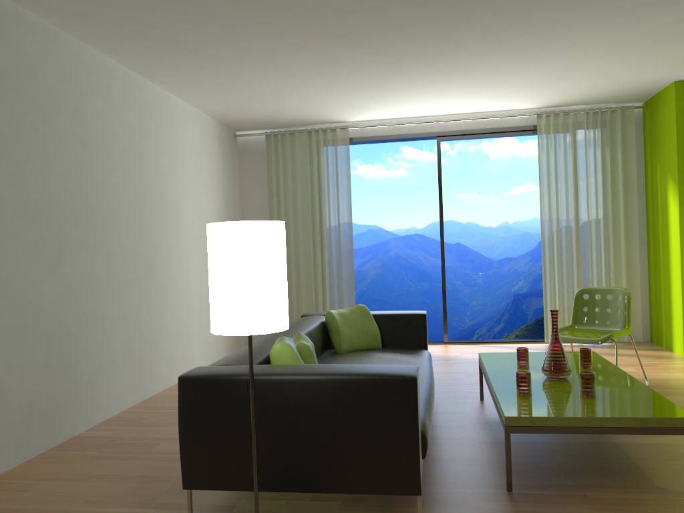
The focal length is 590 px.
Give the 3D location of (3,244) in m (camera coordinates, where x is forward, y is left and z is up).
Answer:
(3.26, 1.86, 0.07)

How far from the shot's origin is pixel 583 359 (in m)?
3.65

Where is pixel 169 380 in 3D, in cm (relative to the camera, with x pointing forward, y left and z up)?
(520, 151, -109)

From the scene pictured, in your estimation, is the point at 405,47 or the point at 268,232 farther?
the point at 405,47

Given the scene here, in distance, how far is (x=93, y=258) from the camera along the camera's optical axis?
4.11 m

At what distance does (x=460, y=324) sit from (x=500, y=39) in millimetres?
9278

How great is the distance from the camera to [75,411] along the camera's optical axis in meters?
3.85

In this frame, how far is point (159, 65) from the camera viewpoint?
4621 mm

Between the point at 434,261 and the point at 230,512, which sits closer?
the point at 230,512

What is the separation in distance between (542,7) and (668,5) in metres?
0.83

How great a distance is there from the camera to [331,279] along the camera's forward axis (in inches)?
275

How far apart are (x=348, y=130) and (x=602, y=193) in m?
2.91

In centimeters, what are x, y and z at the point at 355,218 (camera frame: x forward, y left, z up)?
(1306, -29, 85)

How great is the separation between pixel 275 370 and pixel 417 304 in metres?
10.8

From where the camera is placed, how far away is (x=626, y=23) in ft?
13.5

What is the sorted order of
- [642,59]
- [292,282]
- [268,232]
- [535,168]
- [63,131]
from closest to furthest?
[268,232] → [63,131] → [642,59] → [292,282] → [535,168]

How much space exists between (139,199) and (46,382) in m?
1.72

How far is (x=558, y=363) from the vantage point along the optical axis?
11.0ft

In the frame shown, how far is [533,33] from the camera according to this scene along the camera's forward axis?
423cm

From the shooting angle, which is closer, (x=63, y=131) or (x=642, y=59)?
(x=63, y=131)

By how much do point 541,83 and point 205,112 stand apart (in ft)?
11.0

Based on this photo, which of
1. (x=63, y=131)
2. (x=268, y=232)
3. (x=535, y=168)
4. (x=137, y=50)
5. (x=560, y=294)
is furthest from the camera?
(x=535, y=168)

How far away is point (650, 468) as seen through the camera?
2.92 meters
